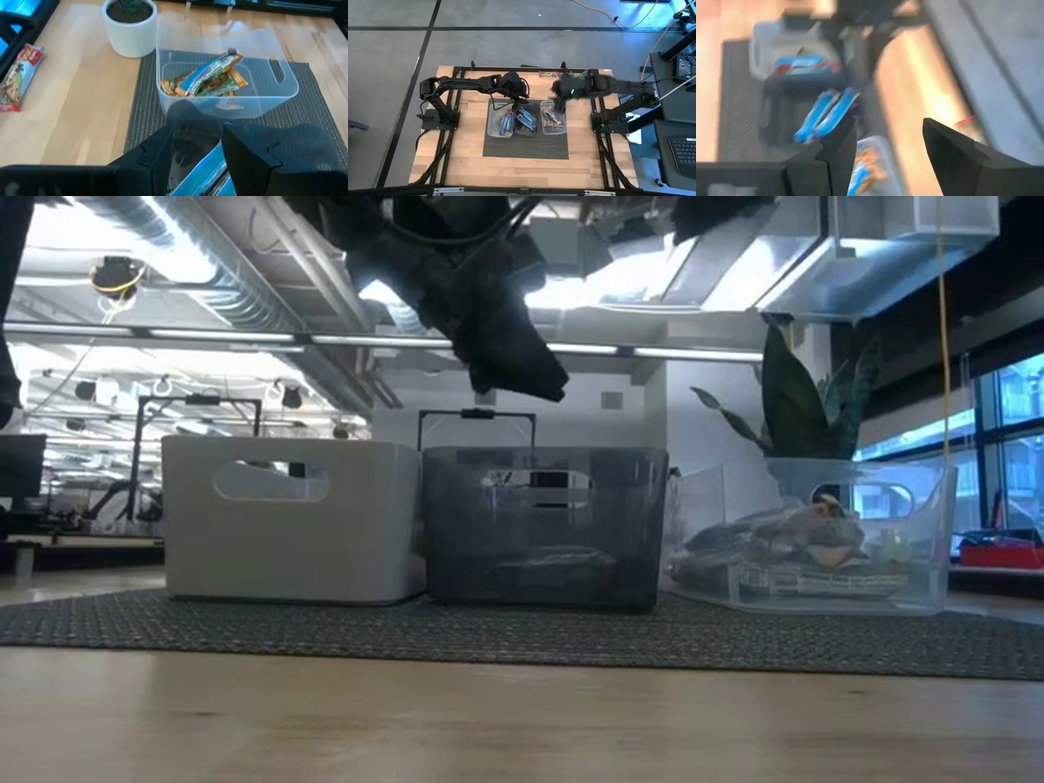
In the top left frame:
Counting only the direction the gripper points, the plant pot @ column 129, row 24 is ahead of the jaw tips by 21 centimetres.
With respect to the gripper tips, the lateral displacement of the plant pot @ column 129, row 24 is 8 centimetres to the left.
